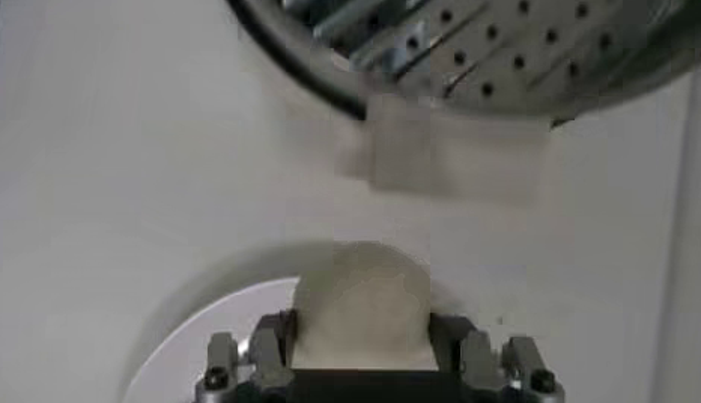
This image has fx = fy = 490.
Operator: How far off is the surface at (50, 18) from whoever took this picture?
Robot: 39.1 cm
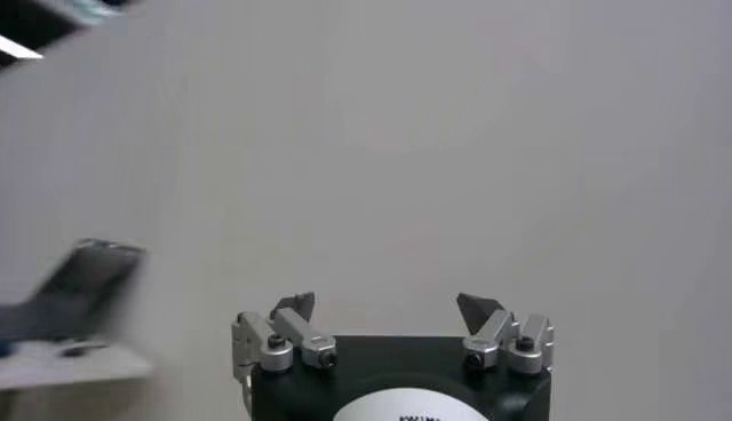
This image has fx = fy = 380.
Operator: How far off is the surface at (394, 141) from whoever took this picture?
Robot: 65.7 cm
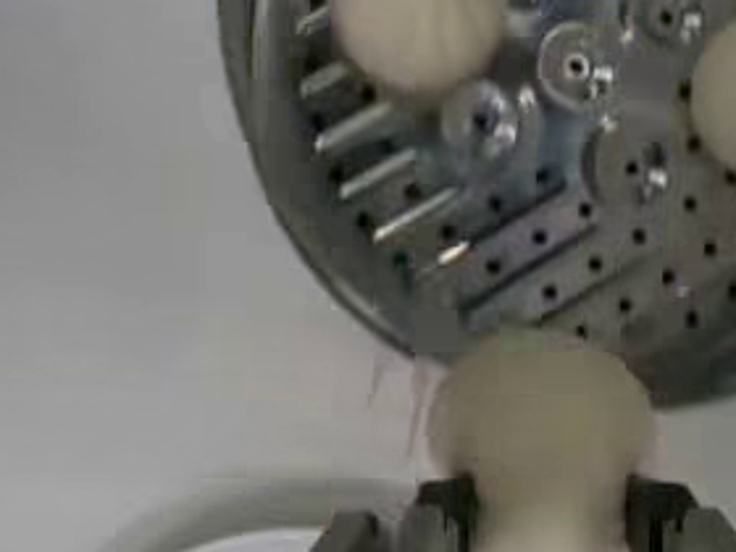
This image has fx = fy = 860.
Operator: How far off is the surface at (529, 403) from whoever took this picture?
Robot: 22.8 cm
